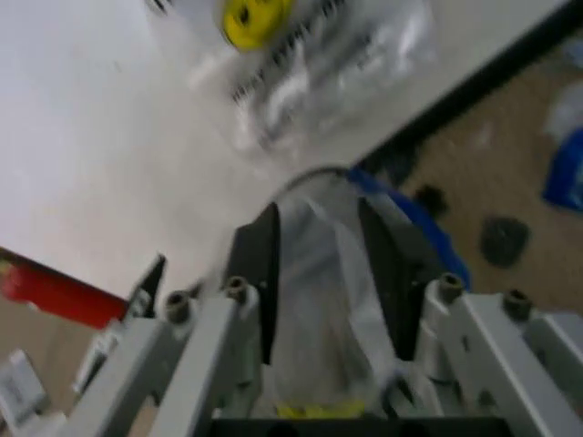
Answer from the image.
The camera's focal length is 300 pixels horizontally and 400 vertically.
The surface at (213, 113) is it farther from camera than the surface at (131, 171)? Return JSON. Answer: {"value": false}
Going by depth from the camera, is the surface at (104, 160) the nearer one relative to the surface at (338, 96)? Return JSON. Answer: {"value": false}
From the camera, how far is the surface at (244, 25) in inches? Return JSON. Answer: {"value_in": 14.6}
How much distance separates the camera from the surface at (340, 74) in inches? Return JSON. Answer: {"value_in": 16.2}
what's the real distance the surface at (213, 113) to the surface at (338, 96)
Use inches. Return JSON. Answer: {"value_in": 7.8}
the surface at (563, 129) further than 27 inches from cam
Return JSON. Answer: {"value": false}
